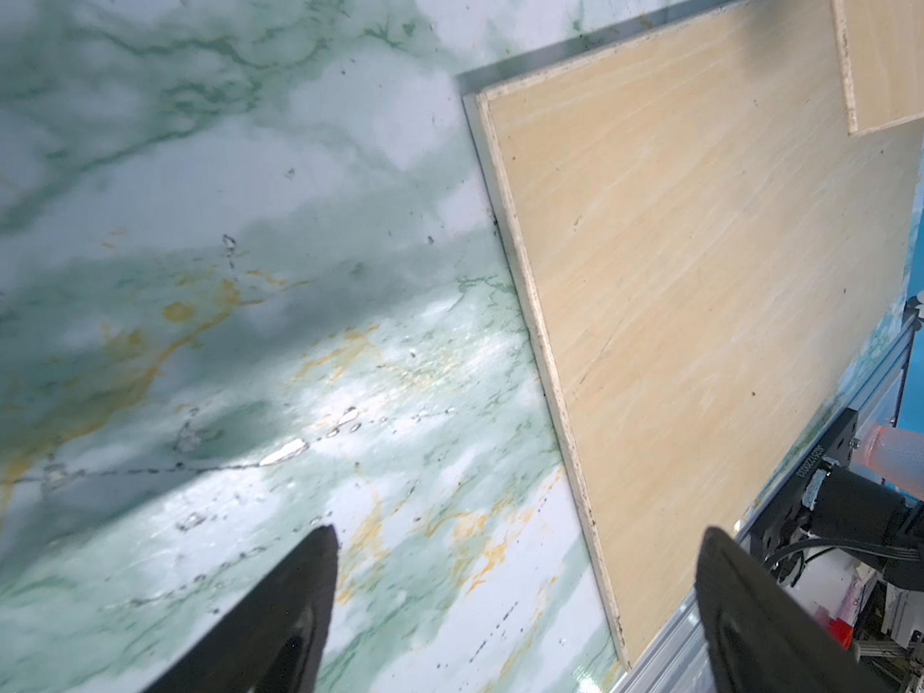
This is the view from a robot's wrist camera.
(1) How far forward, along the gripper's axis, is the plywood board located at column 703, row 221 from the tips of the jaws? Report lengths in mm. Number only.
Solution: 140
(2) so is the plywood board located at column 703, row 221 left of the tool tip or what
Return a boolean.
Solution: false
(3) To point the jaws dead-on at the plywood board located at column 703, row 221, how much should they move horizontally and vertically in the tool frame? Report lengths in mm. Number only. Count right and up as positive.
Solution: (92, 26)
